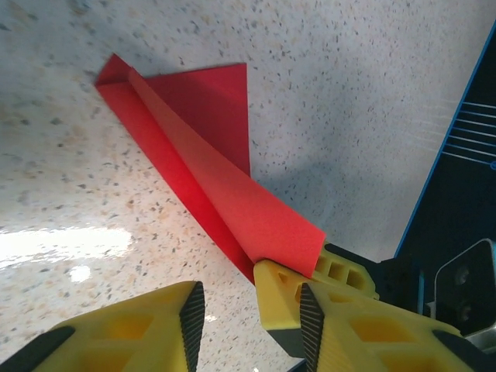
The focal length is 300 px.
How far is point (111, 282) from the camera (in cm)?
14.4
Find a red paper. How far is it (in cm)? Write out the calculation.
Location: (197, 155)
Endpoints: (169, 75), (313, 268)
Apparent size = sqrt((313 - 169)^2 + (268 - 75)^2) = 241 px
Physical size ≈ 11.5 cm
Distance from the camera = focal length * physical size / apparent size = 300 * 11.5 / 241 = 14.3 cm
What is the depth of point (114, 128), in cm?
12.0
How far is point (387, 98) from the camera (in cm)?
31.2
